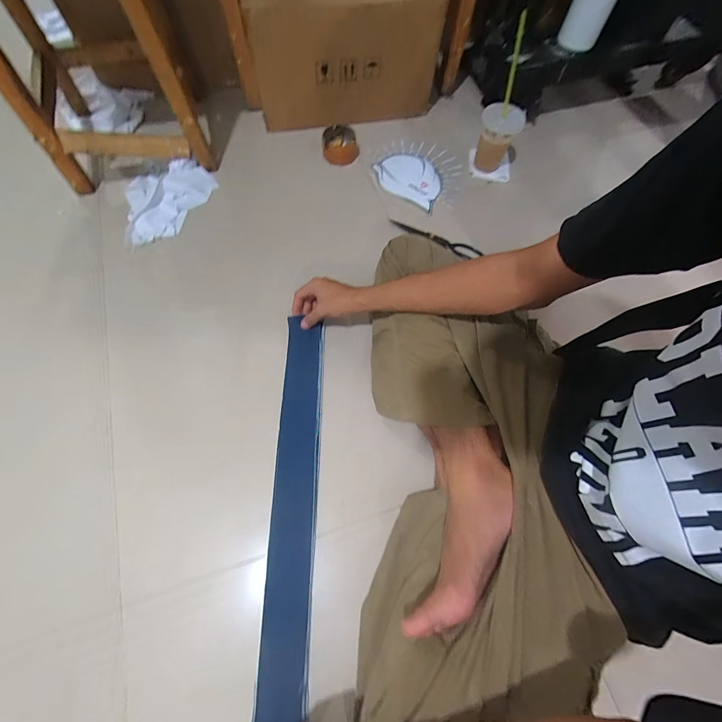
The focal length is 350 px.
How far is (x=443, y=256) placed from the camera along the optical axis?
2.017 ft

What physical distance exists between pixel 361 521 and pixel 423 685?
0.20m

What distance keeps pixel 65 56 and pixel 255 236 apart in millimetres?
618

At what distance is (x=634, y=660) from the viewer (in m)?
0.44

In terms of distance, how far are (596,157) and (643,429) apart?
3.418 feet

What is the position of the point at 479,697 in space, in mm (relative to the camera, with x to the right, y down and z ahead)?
(122, 348, 362)

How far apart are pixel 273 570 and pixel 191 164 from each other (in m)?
0.86

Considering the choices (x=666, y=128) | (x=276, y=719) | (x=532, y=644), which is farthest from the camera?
(x=666, y=128)

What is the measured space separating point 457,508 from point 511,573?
0.09 m

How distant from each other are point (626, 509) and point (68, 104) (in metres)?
1.36

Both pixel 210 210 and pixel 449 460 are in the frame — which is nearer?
pixel 449 460

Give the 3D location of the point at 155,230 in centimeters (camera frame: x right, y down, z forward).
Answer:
(-43.3, -27.5, 73.6)

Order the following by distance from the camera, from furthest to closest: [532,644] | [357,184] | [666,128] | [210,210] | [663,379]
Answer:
[666,128] > [357,184] > [210,210] > [532,644] > [663,379]

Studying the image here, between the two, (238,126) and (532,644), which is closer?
(532,644)

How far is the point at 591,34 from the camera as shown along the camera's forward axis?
0.81 meters

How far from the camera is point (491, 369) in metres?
0.52

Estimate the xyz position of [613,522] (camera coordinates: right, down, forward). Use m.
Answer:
(0.235, 0.151, 0.326)

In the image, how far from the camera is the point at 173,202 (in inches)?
30.29

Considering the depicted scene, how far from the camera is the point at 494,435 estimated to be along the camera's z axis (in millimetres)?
512

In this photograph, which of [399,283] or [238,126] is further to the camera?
[238,126]

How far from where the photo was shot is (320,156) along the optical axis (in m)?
0.84

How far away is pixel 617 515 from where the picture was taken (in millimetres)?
320

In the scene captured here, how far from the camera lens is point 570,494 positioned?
0.44 meters
